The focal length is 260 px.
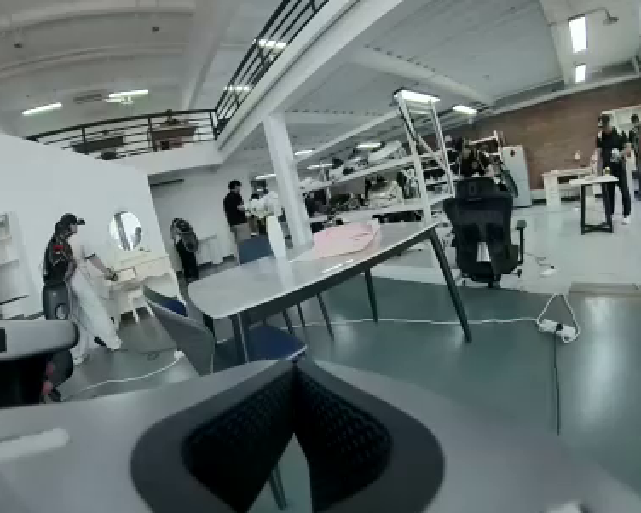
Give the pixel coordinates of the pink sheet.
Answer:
(343,239)

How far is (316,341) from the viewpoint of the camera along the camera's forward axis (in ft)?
6.06

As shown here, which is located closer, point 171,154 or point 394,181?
point 394,181

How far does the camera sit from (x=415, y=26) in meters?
2.16

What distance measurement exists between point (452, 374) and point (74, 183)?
4.54m

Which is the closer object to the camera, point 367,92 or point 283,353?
point 283,353

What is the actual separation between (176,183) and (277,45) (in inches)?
149.65

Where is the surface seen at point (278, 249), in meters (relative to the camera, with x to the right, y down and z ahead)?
(-0.210, -0.033, 1.285)

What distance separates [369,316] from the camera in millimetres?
2035

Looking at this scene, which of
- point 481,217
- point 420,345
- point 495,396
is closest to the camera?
point 495,396

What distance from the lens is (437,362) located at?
4.267 feet

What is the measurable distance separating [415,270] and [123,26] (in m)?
7.21

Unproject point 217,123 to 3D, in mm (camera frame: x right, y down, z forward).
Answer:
(-2363, -3068, 5221)

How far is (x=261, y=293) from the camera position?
0.77 meters

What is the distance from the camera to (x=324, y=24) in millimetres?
1946

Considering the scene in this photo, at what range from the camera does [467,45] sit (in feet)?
8.54

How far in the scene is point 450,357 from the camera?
51.10 inches

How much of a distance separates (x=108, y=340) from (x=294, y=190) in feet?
9.97
